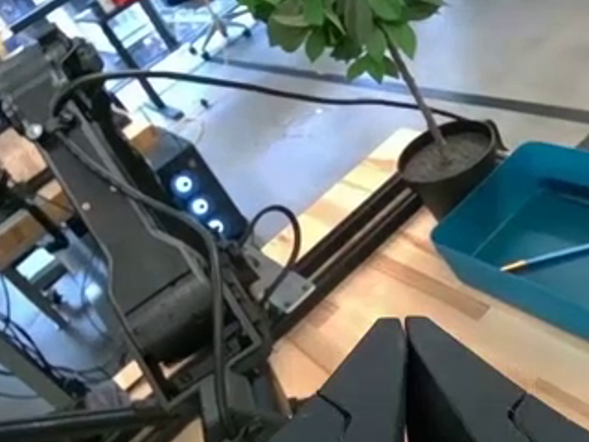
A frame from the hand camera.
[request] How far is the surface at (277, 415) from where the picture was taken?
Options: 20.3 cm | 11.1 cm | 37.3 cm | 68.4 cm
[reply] 37.3 cm
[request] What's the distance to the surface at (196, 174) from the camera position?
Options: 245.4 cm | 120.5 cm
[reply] 245.4 cm
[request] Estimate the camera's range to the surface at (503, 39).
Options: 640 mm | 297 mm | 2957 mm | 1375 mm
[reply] 2957 mm
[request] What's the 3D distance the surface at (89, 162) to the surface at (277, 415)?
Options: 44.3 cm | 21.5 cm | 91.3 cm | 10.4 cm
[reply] 21.5 cm
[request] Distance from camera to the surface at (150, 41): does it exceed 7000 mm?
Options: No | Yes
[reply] No
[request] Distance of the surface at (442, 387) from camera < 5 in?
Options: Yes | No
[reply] Yes
